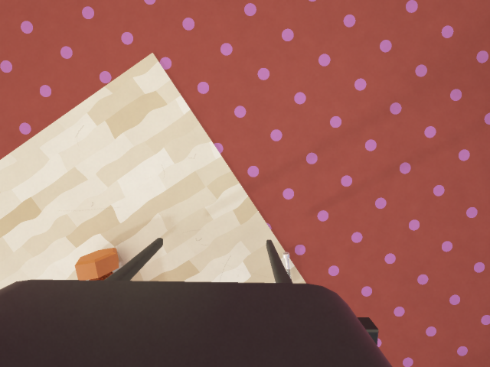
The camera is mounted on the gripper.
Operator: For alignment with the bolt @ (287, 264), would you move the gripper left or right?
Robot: Right for the bolt @ (287, 264).
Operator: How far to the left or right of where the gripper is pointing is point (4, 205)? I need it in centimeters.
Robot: I'd say 17.1 centimeters to the left.
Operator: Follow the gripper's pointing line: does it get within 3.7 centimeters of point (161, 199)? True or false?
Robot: False
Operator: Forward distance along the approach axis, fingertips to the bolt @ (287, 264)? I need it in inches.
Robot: Looks like 0.4 inches.
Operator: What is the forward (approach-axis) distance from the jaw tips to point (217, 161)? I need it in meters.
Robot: 0.018 meters ahead.
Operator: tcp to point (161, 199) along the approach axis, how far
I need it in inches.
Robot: 0.7 inches in the pointing direction.
